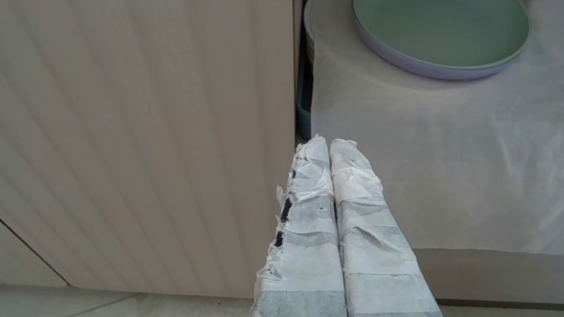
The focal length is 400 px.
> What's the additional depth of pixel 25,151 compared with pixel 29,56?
Estimated 3.6 inches.
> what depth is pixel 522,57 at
Maybe 16.4 inches.
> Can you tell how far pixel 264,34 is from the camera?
Pixel 264,34 sits about 11.6 inches away.
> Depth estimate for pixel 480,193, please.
Roughly 16.3 inches from the viewpoint.
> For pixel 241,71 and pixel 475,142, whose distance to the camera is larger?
My answer is pixel 475,142.
